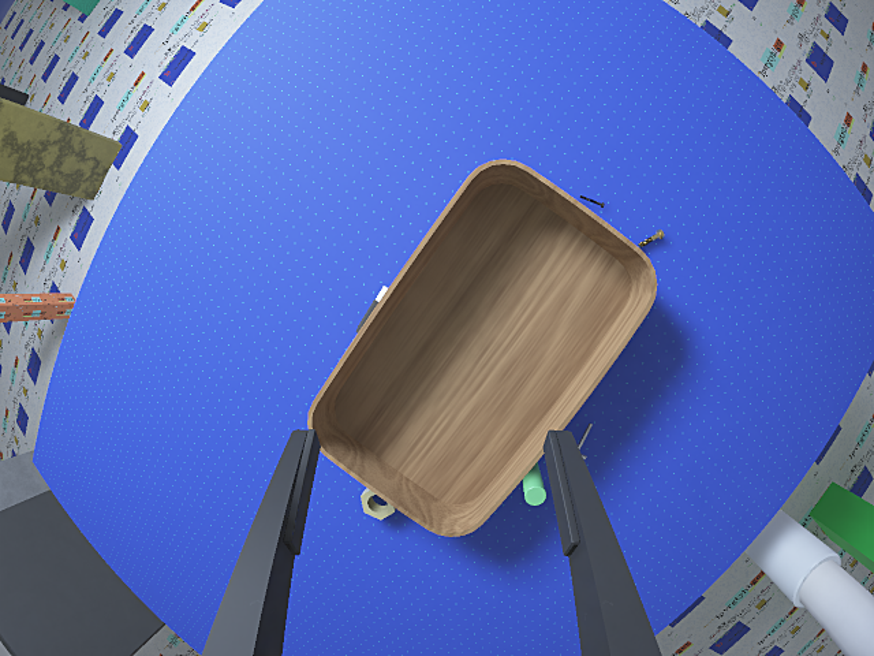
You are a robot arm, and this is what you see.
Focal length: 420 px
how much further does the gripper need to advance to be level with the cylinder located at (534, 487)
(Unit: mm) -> About 92mm.
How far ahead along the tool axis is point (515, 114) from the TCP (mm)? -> About 340mm.
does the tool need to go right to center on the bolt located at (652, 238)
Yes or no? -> Yes.
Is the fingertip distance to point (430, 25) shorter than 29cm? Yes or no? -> No.
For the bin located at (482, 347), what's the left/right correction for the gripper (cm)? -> Right 4.4cm.
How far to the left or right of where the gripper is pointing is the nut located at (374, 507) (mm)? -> Left 60mm.
